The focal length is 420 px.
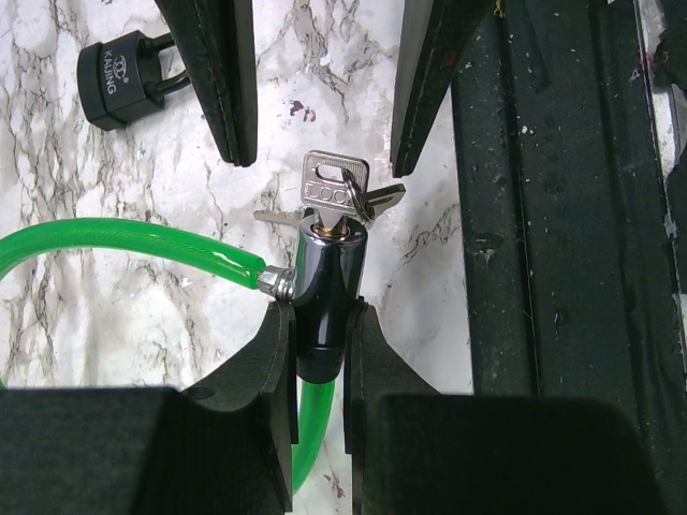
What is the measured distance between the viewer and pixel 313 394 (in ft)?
0.506

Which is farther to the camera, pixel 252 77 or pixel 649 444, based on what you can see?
pixel 649 444

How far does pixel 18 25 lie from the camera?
354 millimetres

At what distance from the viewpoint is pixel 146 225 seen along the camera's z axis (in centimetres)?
15.2

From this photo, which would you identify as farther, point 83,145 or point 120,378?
point 83,145

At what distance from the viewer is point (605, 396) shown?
194 mm

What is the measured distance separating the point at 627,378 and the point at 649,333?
23 millimetres

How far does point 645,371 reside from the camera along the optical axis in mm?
189

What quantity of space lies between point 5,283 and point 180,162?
0.182 m

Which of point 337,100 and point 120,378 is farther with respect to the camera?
point 120,378

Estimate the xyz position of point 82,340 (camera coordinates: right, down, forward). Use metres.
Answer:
(-0.188, 0.055, 0.296)

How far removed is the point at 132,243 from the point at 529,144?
0.625 feet

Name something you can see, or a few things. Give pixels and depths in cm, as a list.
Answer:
- lock cylinder [325,290]: 12.8 cm
- silver keys [335,188]: 11.5 cm
- padlock [116,81]: 27.6 cm

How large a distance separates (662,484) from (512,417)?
21.2 cm

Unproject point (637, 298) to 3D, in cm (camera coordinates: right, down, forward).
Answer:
(13.5, 1.7, 19.3)

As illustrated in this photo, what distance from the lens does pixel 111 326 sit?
0.289 metres

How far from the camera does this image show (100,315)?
0.963 ft

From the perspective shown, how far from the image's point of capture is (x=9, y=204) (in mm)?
335
